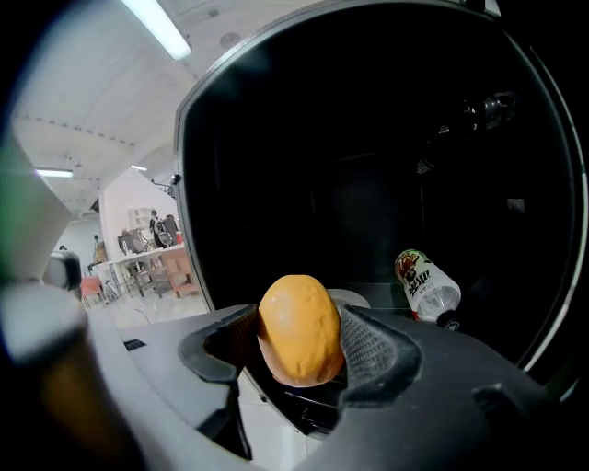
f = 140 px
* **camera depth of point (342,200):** 37.1 centimetres
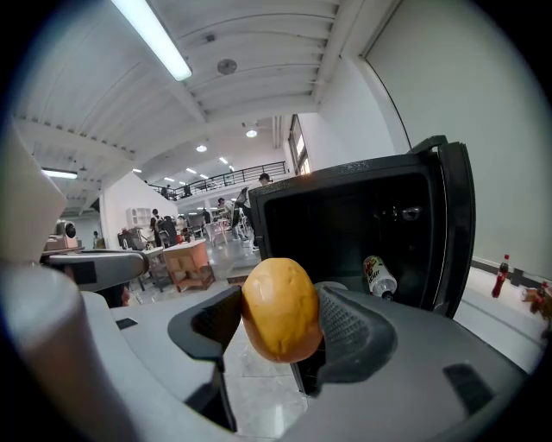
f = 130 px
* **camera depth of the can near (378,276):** 33.4 centimetres
